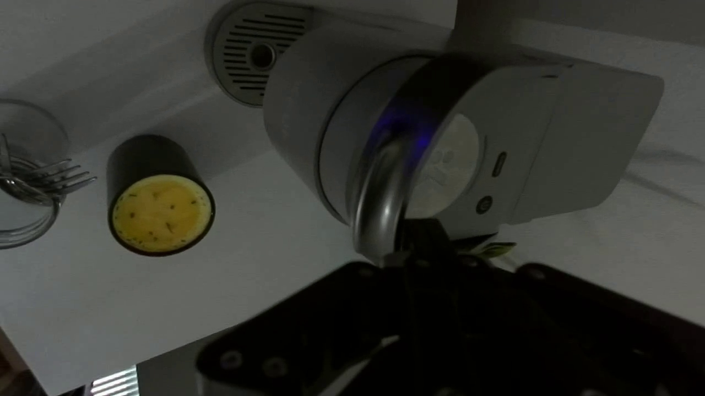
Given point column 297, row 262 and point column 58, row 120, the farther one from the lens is point column 297, row 262.
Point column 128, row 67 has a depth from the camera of 16 in.
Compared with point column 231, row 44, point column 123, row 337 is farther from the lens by 5 in.
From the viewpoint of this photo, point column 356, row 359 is 5 in away.
